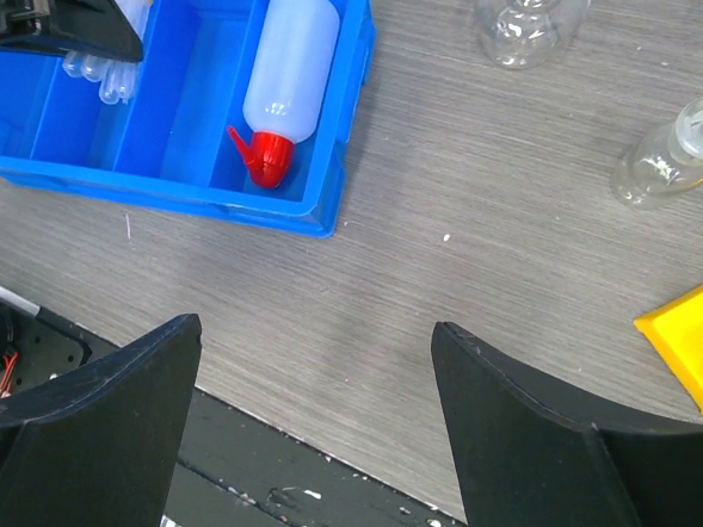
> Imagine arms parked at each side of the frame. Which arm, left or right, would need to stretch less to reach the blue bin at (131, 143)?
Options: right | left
left
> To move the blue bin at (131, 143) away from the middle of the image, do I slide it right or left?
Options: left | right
left
